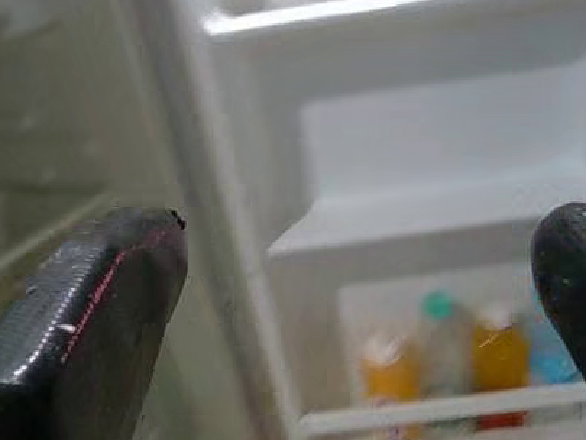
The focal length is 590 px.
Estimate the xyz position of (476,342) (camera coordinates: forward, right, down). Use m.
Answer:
(0.608, 0.194, 0.129)

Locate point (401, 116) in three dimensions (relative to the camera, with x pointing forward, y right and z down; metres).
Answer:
(0.534, 0.101, -0.096)

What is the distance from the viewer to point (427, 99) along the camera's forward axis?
524mm

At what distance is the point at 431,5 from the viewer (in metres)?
0.437

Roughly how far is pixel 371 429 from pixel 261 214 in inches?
11.22

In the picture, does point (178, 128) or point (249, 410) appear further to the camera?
point (249, 410)

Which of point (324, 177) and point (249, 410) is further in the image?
point (249, 410)

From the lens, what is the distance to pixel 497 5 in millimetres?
456

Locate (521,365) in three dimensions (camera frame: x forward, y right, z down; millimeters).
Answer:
(603, 241, 153)

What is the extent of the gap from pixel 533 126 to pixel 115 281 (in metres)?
0.521

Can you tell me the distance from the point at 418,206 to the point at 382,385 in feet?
0.682

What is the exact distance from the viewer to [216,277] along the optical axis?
655mm

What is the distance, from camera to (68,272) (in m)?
0.072

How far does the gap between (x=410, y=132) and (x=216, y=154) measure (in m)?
0.185

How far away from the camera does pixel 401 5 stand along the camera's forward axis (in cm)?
43.8

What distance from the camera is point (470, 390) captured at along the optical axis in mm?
623

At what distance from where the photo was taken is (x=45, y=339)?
0.063 m

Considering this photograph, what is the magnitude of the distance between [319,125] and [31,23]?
287mm

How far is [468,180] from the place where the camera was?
1.818ft

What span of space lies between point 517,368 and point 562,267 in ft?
1.867
